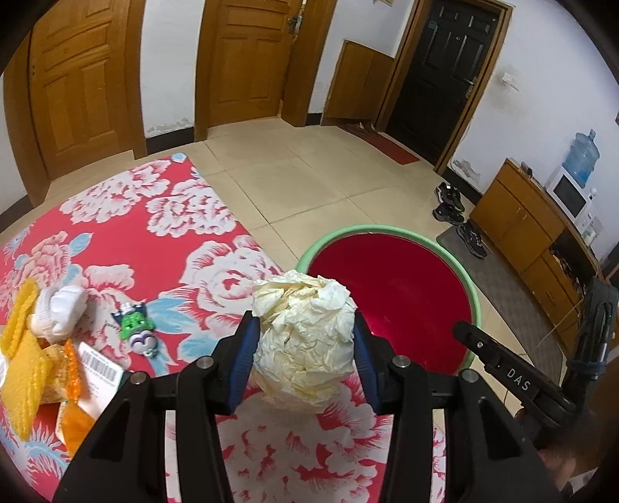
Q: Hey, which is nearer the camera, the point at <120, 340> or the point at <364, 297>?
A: point at <120, 340>
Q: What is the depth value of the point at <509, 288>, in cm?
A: 110.8
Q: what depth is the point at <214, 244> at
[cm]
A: 21.6
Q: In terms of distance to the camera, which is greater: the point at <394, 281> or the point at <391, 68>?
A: point at <391, 68>
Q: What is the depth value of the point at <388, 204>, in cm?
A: 135.0
